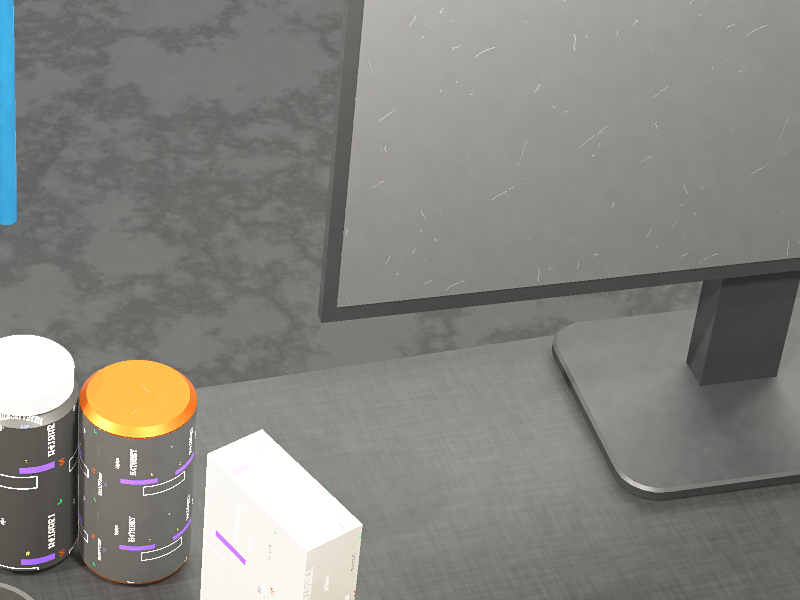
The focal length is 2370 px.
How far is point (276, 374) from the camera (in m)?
2.949
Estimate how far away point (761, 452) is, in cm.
150.9
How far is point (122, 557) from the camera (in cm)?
136.5
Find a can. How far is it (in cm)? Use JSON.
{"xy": [136, 471], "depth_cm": 132.4}
